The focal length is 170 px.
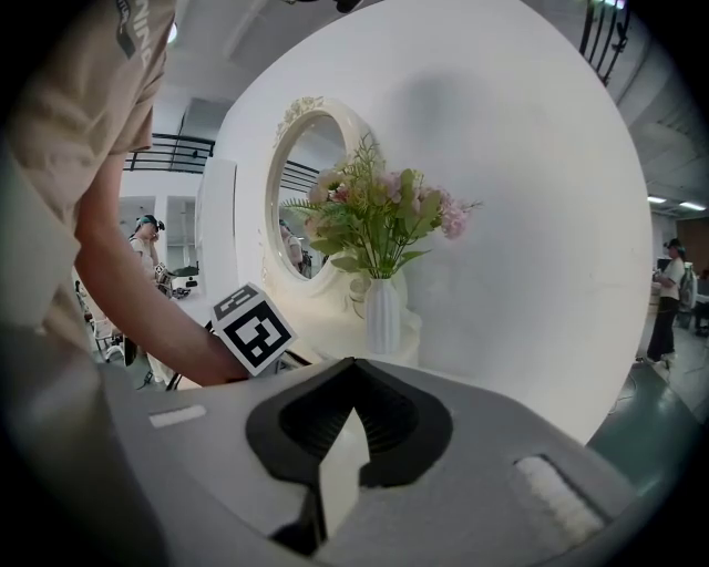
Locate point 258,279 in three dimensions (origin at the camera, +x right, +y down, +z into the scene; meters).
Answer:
(-0.477, 0.002, 0.773)

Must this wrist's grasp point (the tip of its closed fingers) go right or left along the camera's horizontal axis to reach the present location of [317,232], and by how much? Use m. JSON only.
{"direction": "left", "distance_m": 0.053}

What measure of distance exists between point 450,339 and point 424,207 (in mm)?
267

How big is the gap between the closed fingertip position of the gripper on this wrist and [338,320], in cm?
32.6

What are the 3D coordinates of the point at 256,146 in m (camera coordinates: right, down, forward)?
(-0.582, -0.792, 0.761)

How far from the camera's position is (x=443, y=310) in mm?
312

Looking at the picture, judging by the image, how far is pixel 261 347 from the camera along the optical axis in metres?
0.15

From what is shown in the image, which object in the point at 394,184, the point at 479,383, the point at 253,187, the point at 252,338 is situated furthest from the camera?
the point at 253,187

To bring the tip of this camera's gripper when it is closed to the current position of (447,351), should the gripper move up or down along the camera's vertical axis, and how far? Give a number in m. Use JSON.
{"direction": "down", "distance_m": 0.101}

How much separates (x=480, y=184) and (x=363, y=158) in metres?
0.22

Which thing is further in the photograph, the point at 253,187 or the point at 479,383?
the point at 253,187

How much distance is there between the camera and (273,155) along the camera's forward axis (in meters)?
0.54

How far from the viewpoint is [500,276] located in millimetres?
241

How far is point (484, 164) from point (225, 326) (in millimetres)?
446

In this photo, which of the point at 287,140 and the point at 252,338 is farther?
the point at 287,140

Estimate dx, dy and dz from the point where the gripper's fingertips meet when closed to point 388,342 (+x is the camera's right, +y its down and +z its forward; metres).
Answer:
(0.062, 0.050, 0.152)

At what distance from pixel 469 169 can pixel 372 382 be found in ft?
1.19

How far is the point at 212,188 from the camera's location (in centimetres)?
93.6

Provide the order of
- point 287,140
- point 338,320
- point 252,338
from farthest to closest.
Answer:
1. point 287,140
2. point 338,320
3. point 252,338

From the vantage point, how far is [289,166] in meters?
0.58

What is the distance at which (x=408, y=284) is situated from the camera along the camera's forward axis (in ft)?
1.15

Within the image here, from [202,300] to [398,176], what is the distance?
1458 millimetres

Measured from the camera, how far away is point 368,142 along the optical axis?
0.32 metres

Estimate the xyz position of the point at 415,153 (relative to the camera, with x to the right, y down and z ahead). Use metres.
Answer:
(0.128, -0.262, 0.289)

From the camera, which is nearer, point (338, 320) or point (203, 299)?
point (338, 320)

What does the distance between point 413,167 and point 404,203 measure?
0.18m

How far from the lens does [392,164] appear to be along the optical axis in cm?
32.5
